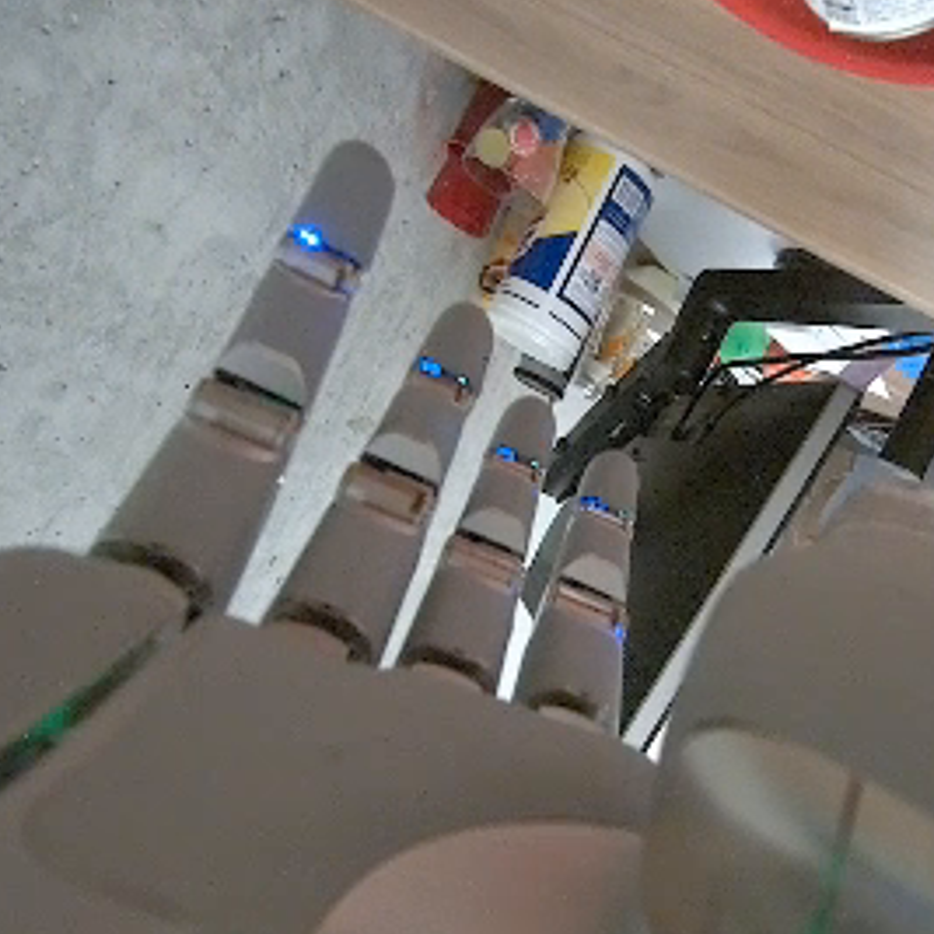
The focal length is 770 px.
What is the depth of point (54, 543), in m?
0.60
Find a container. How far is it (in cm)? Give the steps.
Location: (550, 299)
Opposite edges: (533, 233), (618, 274)
Size in pixels = √((618 - 533)² + (274 - 233)²) = 94 px
Actual size ≈ 9.6 cm
Depth = focal length × actual size / size in pixels = 770 × 9.6 / 94 = 78.6 cm
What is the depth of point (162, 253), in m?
0.56
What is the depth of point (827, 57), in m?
0.25
